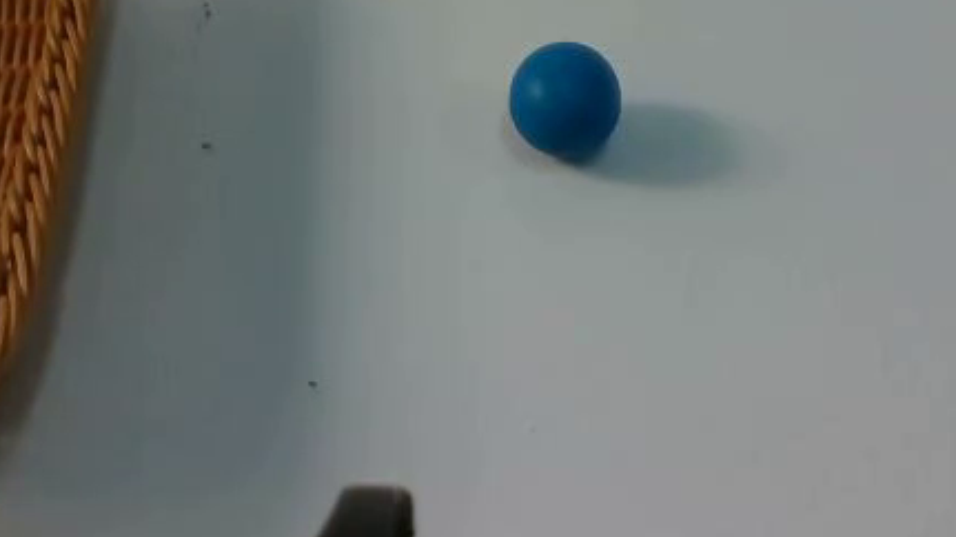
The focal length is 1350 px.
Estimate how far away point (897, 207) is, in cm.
50.6
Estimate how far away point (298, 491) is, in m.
0.430
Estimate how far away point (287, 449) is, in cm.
43.9
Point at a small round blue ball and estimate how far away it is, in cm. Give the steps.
Location: (564, 98)
Edges: (513, 73), (618, 125)
Size in the image = sqrt((618 - 513)^2 + (125 - 73)^2) = 117 px
Actual size ≈ 4.4 cm
Distance from the camera = focal length * actual size / size in the image = 1350 * 4.4 / 117 = 50.8 cm
